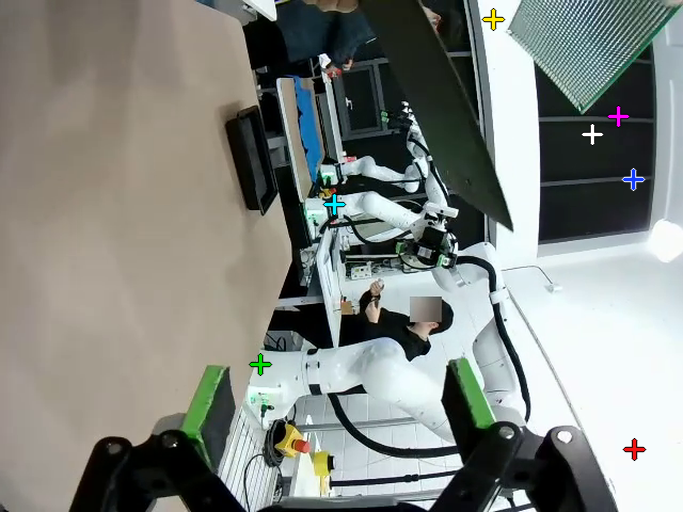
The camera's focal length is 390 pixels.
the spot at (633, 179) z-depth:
13.9 ft.
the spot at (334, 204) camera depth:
6.3 ft.
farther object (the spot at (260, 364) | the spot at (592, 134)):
The spot at (592, 134).
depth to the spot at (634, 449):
7.3 ft.
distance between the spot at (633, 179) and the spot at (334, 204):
15.8 ft.
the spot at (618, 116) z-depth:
12.6 ft.
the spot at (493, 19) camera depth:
11.3 ft.
